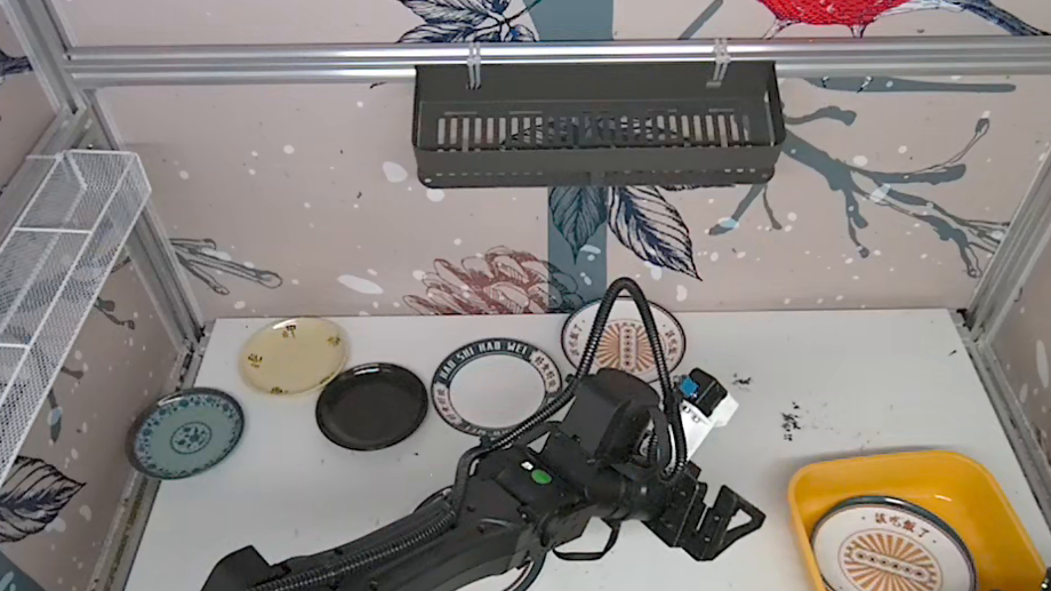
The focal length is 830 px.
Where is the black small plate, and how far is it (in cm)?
(364, 406), 111.4 cm
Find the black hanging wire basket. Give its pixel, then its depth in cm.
(472, 126), 95.5 cm
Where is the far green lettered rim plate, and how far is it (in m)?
(484, 386), 1.141 m
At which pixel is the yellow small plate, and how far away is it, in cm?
(282, 354), 118.6 cm
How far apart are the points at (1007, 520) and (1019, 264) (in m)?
0.43
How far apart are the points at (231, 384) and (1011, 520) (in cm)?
100.3
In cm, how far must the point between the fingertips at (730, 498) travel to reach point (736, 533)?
6.4
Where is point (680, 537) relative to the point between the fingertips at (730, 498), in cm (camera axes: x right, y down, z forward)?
-6.3, 2.2, -8.8
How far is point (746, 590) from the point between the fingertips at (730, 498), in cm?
20.2
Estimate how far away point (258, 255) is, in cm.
117.7
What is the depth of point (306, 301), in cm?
124.9
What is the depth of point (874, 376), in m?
1.17
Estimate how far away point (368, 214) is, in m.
1.13
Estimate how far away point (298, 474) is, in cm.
106.1
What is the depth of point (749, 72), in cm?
92.4
